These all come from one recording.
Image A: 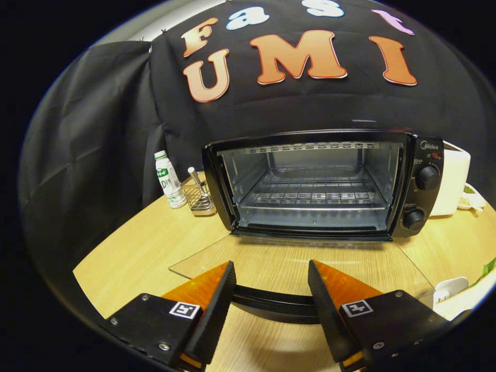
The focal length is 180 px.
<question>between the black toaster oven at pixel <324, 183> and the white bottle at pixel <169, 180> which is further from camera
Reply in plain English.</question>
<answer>The white bottle is deeper.</answer>
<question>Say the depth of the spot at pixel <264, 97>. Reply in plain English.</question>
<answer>Depth: 0.603 metres.</answer>
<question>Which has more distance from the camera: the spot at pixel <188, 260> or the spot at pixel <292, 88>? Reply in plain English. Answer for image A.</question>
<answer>That's the spot at pixel <292, 88>.</answer>
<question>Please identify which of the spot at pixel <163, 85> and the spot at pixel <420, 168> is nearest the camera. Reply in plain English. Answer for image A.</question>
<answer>Should be the spot at pixel <420, 168>.</answer>
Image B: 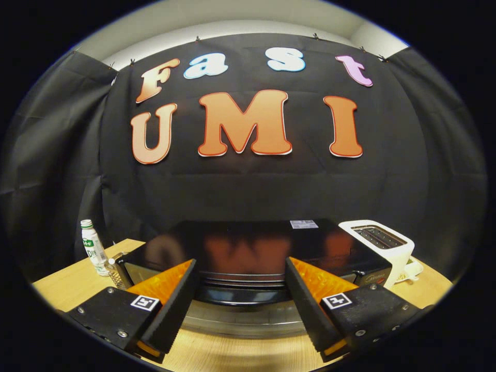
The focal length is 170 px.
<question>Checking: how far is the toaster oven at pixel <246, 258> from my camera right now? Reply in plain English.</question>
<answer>About 0.167 metres from the camera.</answer>
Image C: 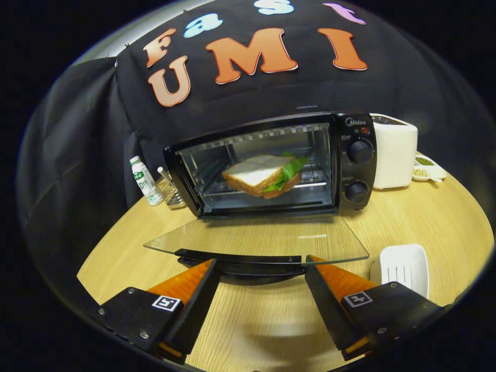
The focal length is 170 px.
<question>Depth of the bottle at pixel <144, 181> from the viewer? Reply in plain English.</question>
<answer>0.449 metres from the camera.</answer>
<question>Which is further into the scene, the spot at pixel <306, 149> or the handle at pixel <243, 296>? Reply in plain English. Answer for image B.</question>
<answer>Looks like the spot at pixel <306, 149>.</answer>
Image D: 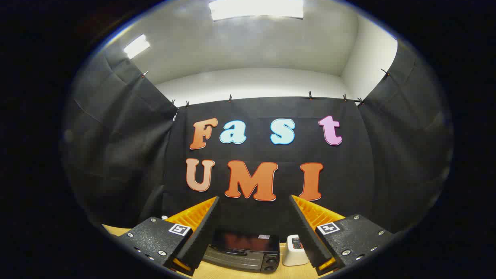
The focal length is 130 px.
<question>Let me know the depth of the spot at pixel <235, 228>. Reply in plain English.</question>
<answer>The depth is 0.678 metres.</answer>
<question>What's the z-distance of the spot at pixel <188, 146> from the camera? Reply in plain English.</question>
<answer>It's roughly 1.062 metres from the lens.</answer>
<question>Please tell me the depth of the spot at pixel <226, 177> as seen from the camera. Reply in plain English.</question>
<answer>0.866 metres.</answer>
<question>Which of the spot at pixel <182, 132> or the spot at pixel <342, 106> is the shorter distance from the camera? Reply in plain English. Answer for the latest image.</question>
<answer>That would be the spot at pixel <342, 106>.</answer>
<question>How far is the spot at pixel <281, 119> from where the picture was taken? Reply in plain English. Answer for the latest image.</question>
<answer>Somewhere near 0.979 metres.</answer>
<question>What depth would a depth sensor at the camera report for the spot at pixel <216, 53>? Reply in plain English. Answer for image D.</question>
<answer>The depth is 1.828 metres.</answer>
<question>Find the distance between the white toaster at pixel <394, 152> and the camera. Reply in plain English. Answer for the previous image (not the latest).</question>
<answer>It's 0.223 metres away.</answer>
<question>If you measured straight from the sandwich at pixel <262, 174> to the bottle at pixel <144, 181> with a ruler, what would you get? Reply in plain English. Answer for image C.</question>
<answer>The distance is about 0.390 metres.</answer>
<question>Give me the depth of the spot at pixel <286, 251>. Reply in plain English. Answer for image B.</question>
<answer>The spot at pixel <286, 251> sits about 0.181 metres away.</answer>
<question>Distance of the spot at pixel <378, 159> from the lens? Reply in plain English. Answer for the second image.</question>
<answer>I'd say 0.535 metres.</answer>
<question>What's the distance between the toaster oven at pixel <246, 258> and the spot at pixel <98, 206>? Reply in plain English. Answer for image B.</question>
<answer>My estimate is 0.918 metres.</answer>
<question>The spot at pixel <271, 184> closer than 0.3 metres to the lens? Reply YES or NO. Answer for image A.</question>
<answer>NO.</answer>
